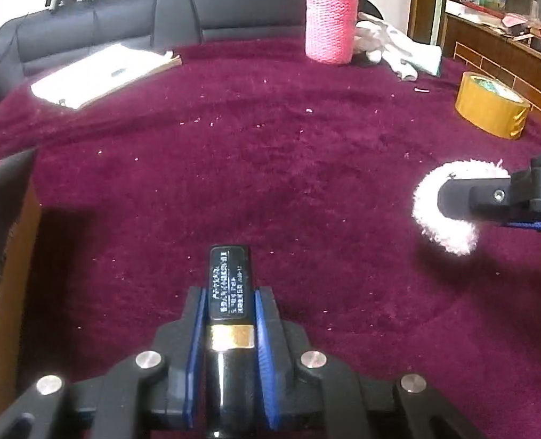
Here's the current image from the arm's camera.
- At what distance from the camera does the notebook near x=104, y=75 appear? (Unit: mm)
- 403 mm
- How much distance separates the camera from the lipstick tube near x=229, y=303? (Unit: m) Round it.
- 0.11 m
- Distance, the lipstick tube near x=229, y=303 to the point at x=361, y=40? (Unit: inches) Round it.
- 21 in
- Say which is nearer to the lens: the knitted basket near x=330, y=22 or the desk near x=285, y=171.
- the desk
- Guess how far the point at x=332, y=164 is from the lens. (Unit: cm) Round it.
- 26 cm
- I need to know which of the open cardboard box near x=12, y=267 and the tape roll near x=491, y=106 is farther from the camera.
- the tape roll
